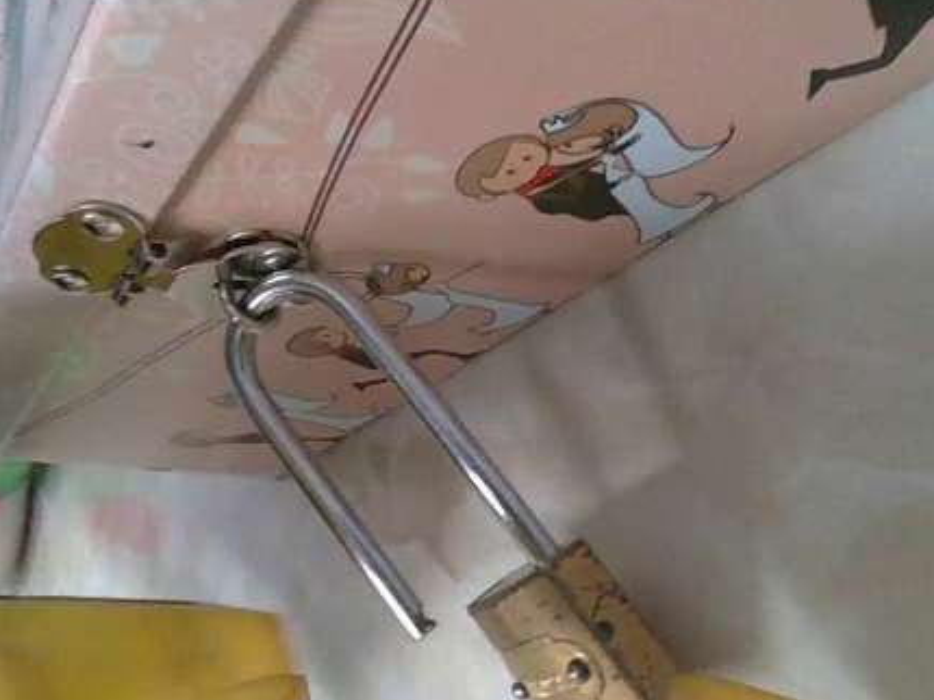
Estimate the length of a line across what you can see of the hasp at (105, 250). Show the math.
True span ≈ 1.4 cm
Edges: (35, 235), (151, 261)
Span in the image = √((151 - 35)² + (261 - 235)²) = 119 px
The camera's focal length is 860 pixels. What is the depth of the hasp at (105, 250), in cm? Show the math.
Depth = focal length · true span / span in the image = 860 · 1.4 / 119 = 10.1 cm
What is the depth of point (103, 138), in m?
0.090
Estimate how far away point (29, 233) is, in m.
0.105
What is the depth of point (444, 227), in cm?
11.9
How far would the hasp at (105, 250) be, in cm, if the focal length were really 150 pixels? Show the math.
Depth = focal length · true span / span in the image = 150 · 1.4 / 119 = 1.8 cm
